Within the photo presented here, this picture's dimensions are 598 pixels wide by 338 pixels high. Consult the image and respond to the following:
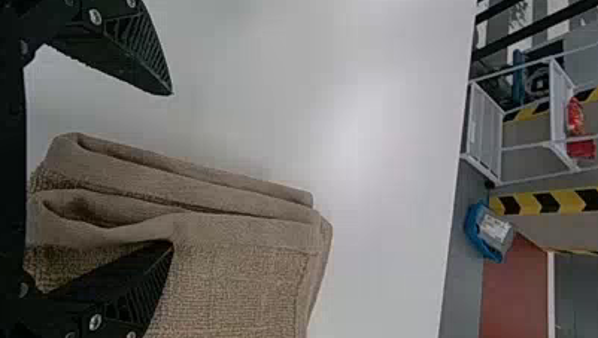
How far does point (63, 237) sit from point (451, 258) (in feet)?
6.138

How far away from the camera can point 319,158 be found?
304 millimetres

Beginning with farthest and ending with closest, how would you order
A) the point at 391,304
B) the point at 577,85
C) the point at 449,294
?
the point at 577,85
the point at 449,294
the point at 391,304

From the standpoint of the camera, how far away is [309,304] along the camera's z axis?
0.255m

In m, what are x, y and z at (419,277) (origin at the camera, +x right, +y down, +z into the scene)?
(0.128, 0.116, 0.344)

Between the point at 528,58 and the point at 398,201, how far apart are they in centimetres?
259.1

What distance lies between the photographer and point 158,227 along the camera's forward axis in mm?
191

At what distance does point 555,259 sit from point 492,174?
1.145 meters

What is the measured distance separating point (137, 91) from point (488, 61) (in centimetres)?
266.1

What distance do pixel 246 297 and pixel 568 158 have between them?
6.411 feet

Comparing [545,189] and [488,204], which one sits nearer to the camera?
[545,189]

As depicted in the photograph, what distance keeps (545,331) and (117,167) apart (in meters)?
2.880

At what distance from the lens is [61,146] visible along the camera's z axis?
0.583 feet

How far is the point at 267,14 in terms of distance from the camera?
30.3 cm

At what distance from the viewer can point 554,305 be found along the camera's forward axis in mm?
2325

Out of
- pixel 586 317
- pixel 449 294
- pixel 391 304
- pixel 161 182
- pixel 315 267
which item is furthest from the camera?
pixel 586 317

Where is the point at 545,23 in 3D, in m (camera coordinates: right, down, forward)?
(1.296, -0.770, 1.692)

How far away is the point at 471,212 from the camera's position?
6.099ft

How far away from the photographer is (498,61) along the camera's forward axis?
7.899ft

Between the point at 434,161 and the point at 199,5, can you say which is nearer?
the point at 199,5

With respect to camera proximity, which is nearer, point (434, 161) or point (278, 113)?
point (278, 113)

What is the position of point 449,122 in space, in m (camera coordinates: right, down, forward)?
(0.200, -0.062, 0.430)

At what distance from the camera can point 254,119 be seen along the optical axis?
27.3 centimetres
